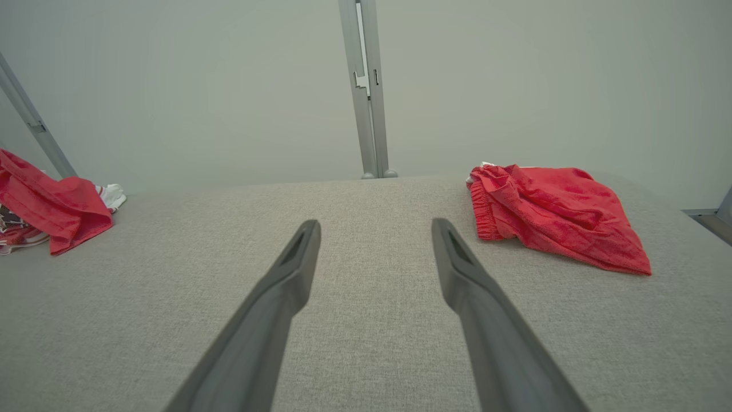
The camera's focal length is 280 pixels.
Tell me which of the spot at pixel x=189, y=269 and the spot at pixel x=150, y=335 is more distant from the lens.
spot at pixel x=189, y=269
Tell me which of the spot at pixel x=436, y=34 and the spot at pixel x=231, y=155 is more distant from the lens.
spot at pixel x=231, y=155
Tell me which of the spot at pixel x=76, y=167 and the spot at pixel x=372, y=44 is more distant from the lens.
spot at pixel x=76, y=167
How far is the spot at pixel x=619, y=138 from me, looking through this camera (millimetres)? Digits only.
619
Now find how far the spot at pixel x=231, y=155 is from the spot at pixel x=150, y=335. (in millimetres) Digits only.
563
